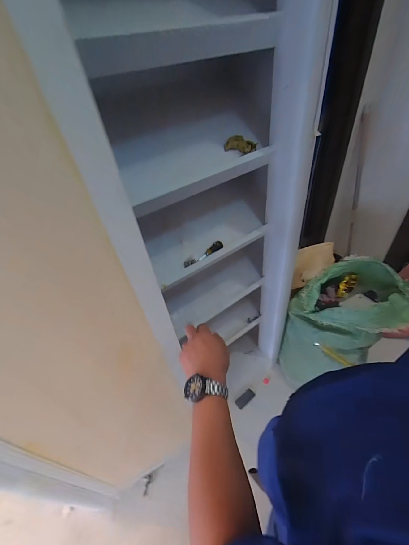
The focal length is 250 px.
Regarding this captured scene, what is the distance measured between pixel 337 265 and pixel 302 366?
526 millimetres

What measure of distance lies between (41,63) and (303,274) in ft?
4.056

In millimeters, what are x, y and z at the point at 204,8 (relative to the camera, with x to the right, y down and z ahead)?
(1, -582, 542)

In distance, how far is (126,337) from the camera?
55.2 centimetres

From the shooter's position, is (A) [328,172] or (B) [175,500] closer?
(B) [175,500]

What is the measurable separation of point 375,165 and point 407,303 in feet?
3.023

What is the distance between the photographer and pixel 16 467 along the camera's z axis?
60.6cm

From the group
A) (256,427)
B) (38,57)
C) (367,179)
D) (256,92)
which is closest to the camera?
(38,57)

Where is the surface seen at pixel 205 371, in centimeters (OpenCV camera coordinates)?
(0.2, 17.4, 43.3)

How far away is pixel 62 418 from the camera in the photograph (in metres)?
0.571

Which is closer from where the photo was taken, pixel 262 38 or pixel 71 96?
pixel 71 96

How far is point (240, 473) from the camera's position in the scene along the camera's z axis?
312 mm

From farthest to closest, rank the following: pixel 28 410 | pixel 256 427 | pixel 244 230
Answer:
pixel 256 427 > pixel 244 230 > pixel 28 410

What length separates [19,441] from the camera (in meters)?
0.552

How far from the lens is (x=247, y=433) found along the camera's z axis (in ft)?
4.091

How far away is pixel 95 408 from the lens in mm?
599

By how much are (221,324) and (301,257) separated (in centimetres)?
51.8

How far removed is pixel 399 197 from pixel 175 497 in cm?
202.3

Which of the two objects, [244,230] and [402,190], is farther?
[402,190]

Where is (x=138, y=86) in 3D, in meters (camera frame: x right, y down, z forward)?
(-0.134, -0.377, 0.498)

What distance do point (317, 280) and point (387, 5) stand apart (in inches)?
46.09

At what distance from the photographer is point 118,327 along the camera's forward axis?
0.548 metres

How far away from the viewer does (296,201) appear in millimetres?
804
